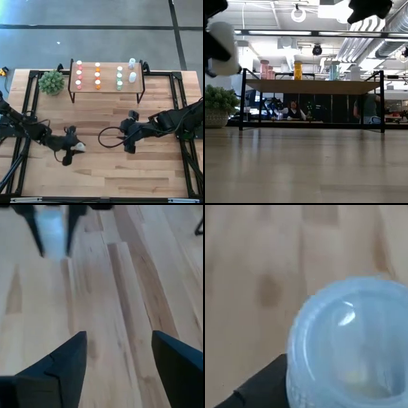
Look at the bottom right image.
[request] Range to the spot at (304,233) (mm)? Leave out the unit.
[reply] 313
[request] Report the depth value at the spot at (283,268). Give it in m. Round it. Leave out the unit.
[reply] 0.28
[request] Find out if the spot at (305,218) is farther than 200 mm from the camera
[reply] yes
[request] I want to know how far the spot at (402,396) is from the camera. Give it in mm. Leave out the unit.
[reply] 64
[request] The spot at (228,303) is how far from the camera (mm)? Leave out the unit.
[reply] 246
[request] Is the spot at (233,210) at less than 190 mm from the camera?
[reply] no
